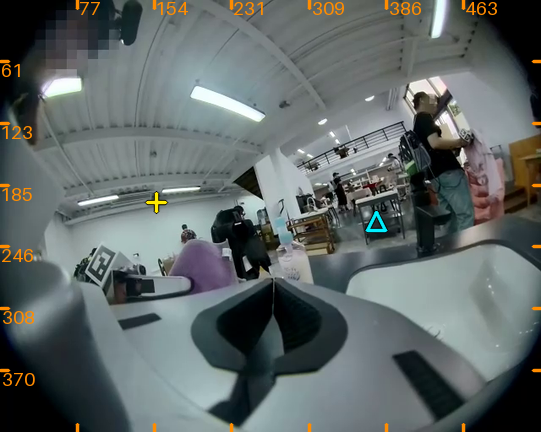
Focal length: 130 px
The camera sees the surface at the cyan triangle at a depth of 6.5 feet.
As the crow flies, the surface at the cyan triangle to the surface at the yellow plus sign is 19.7 feet.
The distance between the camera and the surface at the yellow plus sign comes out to 11.1 feet.
